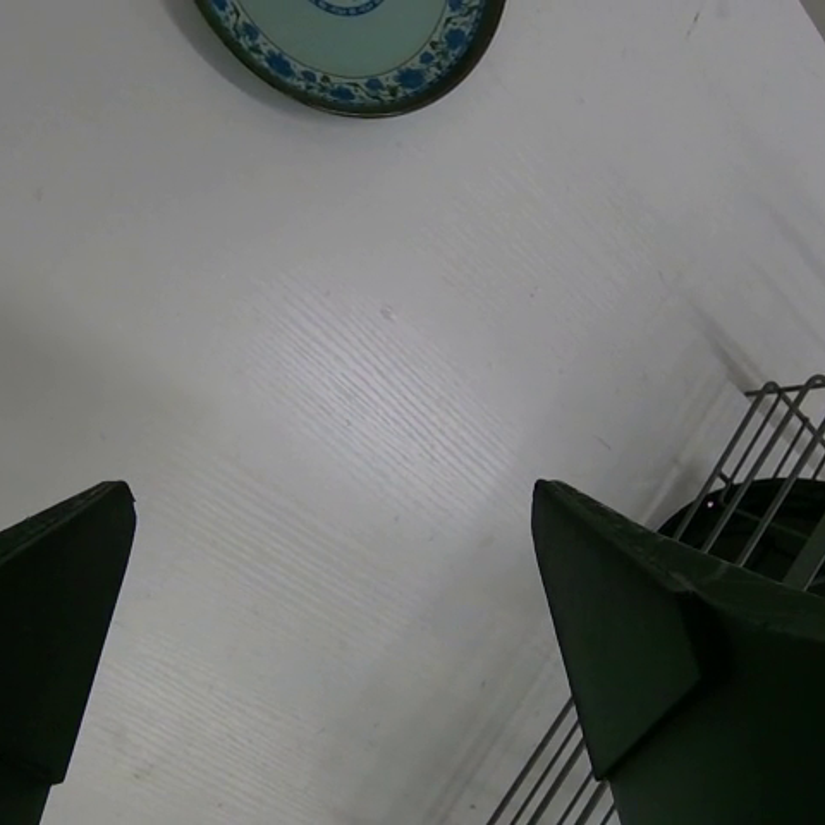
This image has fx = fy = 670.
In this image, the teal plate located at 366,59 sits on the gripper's right.
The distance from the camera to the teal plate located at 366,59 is 29cm.
